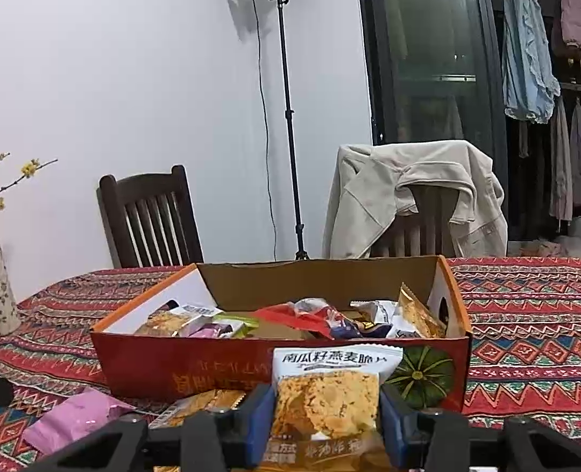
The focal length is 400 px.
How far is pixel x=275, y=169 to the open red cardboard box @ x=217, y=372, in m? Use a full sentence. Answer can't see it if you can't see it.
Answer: The real-world distance between pixel x=275, y=169 and the open red cardboard box @ x=217, y=372 is approximately 1.69m.
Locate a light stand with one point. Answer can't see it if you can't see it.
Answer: x=290, y=125
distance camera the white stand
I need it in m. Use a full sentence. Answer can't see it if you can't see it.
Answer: can't see it
